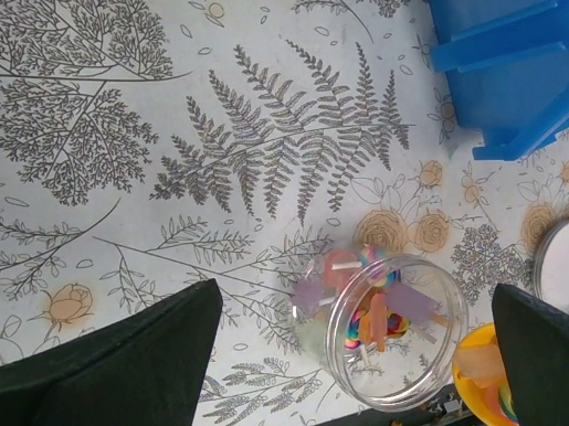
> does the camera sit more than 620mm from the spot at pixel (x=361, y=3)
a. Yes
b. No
b
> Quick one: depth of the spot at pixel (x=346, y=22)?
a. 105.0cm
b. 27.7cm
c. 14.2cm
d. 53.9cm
b
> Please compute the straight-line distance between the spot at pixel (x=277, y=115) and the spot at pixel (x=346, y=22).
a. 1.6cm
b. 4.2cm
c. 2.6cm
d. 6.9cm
d
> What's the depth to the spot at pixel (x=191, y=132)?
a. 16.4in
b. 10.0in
b
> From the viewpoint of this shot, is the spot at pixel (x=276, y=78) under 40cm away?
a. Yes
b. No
a
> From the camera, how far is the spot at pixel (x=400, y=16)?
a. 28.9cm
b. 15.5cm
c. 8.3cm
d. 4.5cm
a
